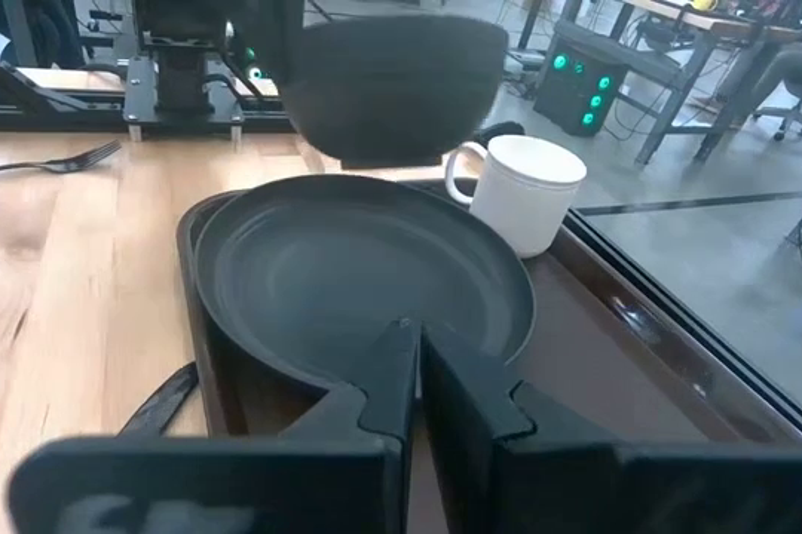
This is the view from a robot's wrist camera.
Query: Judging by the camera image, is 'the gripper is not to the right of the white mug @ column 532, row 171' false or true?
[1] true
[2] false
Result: 1
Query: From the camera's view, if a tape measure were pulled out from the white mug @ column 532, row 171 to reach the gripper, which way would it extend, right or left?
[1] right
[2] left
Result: 2
